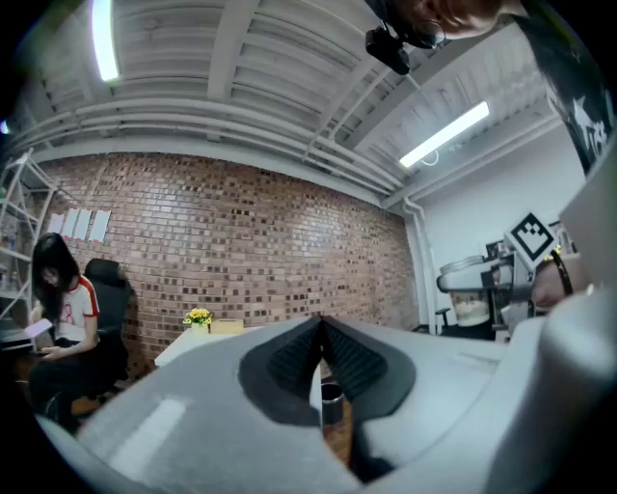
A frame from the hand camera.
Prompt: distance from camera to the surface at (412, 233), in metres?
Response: It's roughly 2.569 m from the lens.

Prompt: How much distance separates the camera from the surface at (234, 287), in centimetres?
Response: Depth: 104.4 cm.

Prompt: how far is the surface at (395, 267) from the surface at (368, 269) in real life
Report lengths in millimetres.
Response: ~675 mm

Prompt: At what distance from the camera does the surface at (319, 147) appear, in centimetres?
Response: I'd say 147.8 cm.

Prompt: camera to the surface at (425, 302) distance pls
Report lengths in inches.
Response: Roughly 85.5 in.

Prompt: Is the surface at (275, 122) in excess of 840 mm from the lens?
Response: Yes

